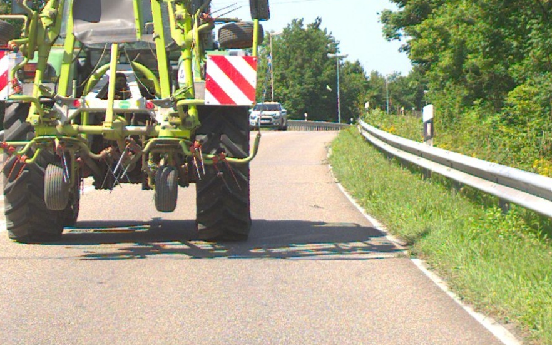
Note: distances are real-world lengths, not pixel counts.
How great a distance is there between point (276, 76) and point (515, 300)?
384 cm

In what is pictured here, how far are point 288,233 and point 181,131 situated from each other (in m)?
3.67

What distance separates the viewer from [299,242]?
796 inches

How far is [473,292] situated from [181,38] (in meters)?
4.03

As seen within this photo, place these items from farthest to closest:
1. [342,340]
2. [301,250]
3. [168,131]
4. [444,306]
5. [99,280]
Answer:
[301,250] > [168,131] > [99,280] > [444,306] > [342,340]

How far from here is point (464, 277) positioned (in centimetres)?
1594

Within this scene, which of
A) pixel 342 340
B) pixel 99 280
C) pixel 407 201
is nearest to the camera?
pixel 342 340

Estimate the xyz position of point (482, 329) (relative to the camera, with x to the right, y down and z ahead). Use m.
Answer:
(1.24, 0.94, 13.03)

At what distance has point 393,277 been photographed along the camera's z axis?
16556 mm

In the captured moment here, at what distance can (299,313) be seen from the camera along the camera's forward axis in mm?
14004

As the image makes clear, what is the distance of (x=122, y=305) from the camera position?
565 inches

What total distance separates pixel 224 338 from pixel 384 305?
2193 mm

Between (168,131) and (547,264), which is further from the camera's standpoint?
(168,131)

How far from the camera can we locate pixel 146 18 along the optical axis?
17.4 m

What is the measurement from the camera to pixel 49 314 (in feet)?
45.3

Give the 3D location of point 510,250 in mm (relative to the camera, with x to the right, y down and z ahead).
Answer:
(1835, 602, 16902)

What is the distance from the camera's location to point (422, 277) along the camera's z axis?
16.6 m

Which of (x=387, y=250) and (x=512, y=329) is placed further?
(x=387, y=250)

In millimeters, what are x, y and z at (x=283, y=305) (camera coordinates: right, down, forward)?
(47, 883, 14428)

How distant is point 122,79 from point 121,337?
5549 millimetres

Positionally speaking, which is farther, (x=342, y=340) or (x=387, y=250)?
(x=387, y=250)

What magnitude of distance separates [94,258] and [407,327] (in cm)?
570

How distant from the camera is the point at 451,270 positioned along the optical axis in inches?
671
